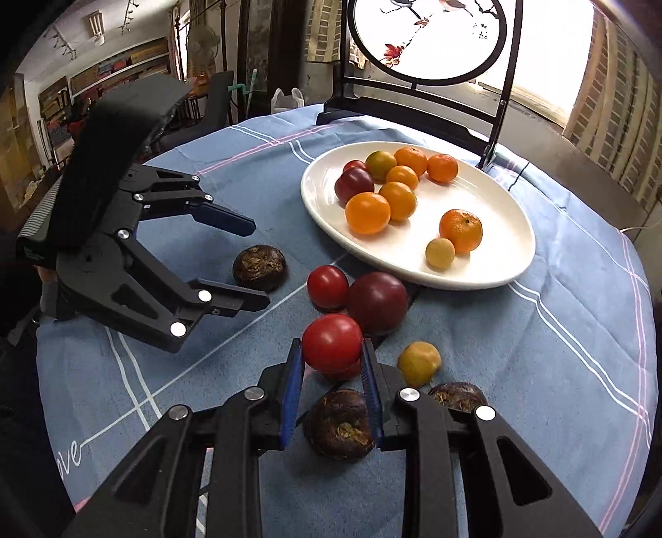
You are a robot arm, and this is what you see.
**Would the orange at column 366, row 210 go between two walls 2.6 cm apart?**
No

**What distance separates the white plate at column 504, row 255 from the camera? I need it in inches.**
I'd estimate 8.3 in.

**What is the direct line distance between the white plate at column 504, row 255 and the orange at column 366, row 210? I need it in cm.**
The distance is about 14.6 cm.

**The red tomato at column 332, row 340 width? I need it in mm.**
Maybe 28 mm.

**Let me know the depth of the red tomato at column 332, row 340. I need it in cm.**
It's roughly 11.1 cm from the lens.

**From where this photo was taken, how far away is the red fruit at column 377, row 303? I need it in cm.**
The camera is 15.0 cm from the red fruit at column 377, row 303.

